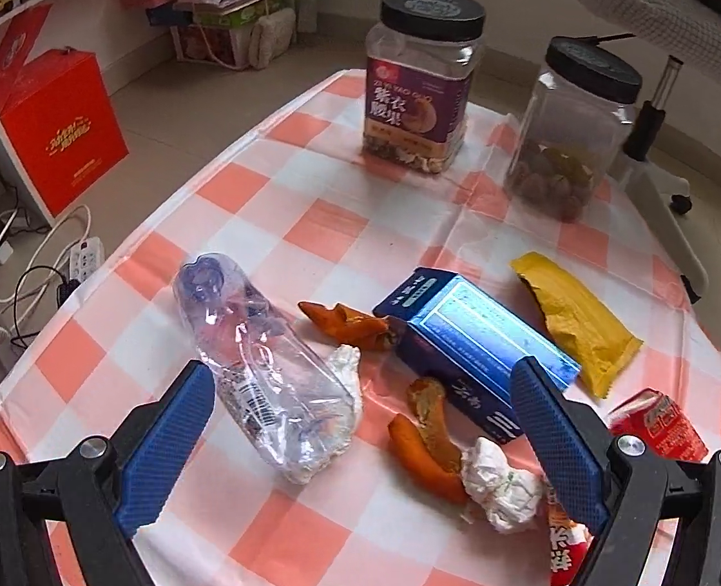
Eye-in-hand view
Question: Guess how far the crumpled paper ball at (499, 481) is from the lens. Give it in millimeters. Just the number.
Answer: 203

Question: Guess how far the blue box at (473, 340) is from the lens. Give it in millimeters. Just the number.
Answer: 244

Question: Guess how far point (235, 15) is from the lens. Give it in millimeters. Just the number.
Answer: 877

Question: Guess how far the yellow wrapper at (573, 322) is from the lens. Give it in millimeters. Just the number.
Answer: 274

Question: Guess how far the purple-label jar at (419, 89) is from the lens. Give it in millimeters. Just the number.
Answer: 308

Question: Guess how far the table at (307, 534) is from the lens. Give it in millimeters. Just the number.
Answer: 210

